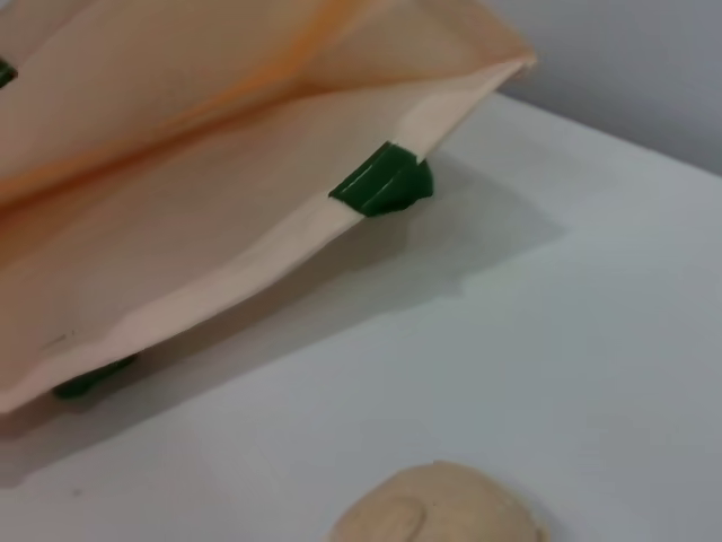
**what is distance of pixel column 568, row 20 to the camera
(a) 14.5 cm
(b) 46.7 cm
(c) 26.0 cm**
(b)

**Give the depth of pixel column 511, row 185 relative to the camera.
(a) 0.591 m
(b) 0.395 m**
(b)

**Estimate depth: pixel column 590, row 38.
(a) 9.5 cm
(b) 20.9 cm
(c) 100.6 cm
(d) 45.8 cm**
(d)

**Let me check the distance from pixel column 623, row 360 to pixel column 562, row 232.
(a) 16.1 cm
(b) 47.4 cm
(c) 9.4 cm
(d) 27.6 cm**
(c)

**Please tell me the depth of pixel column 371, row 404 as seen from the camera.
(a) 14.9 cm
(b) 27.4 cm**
(b)

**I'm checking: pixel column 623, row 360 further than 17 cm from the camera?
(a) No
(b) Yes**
(b)

